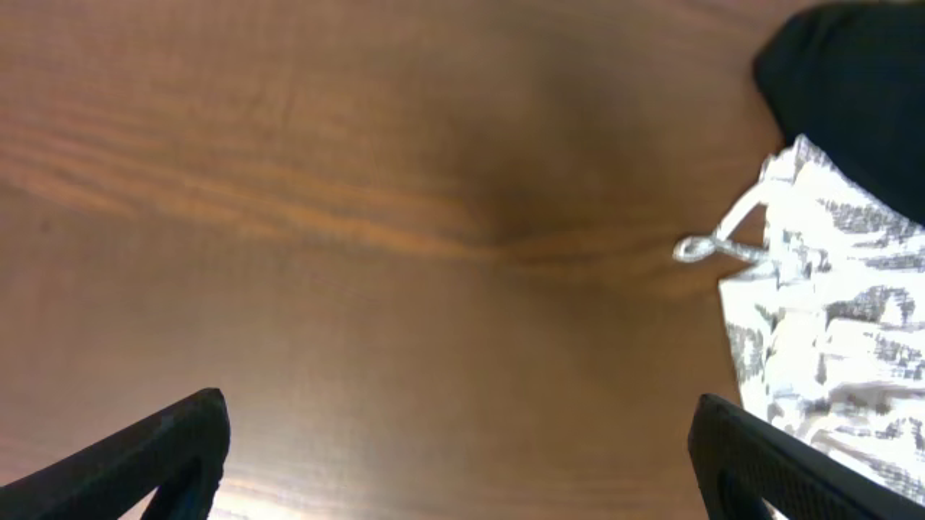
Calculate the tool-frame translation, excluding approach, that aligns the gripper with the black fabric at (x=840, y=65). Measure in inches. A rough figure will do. The alignment correction needed for the black fabric at (x=840, y=65) in the tool frame is 11 in right and 2 in up.
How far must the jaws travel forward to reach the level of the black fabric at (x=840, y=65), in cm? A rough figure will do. Around 32 cm to go.
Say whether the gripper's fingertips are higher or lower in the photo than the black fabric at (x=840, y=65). In the photo, the gripper's fingertips appear lower than the black fabric at (x=840, y=65).
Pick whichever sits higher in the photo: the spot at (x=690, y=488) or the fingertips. In the photo, the fingertips appear higher than the spot at (x=690, y=488).
